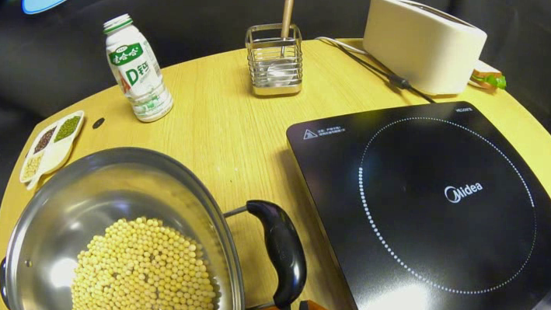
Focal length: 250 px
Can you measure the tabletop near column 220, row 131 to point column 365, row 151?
It's about 19.4 centimetres.
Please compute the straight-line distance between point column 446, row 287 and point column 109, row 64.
It's about 45.9 centimetres.
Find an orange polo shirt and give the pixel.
I can't tell, because I don't see any orange polo shirt.
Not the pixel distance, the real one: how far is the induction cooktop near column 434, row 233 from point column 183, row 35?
Around 65.5 centimetres.
